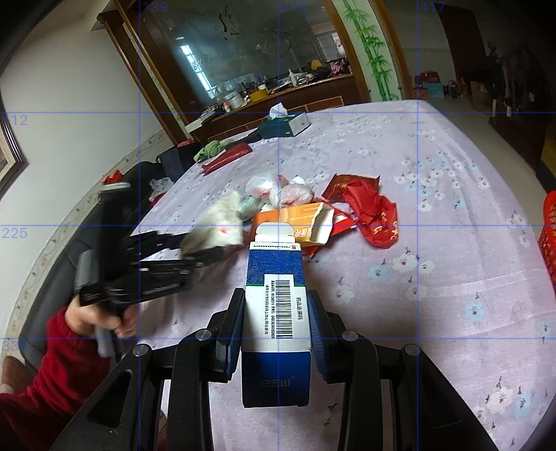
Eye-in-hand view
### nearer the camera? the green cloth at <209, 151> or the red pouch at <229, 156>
the red pouch

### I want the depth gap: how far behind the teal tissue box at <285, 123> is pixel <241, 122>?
647 millimeters

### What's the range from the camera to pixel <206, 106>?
1394 millimeters

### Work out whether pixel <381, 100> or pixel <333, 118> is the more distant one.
pixel <381, 100>

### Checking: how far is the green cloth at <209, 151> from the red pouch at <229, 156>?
179 millimeters

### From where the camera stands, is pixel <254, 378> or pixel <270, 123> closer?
pixel <254, 378>

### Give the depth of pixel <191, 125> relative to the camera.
1307 millimeters

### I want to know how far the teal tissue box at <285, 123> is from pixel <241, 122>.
800 millimeters

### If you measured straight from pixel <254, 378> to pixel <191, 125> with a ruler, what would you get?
1621 millimeters

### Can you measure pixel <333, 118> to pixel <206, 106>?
1278 millimeters

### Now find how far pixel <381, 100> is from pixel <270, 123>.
870 millimeters

